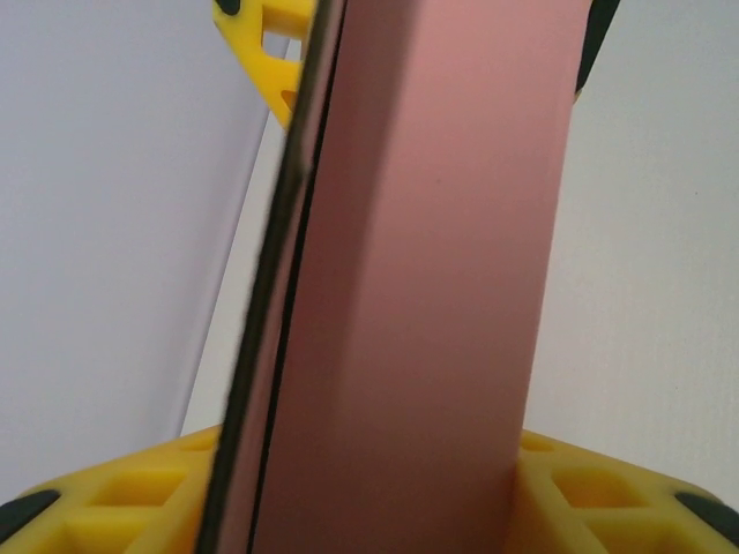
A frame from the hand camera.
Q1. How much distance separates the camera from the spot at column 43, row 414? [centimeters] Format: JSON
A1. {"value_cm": 42.8}

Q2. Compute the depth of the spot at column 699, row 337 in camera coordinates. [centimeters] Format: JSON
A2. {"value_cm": 19.0}

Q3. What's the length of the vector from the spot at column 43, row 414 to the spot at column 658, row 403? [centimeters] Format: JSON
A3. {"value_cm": 50.0}

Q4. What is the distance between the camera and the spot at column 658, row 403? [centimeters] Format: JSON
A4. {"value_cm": 19.4}

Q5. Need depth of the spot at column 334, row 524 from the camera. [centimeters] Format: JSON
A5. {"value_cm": 6.4}

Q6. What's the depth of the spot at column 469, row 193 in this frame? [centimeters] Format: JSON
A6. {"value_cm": 6.7}

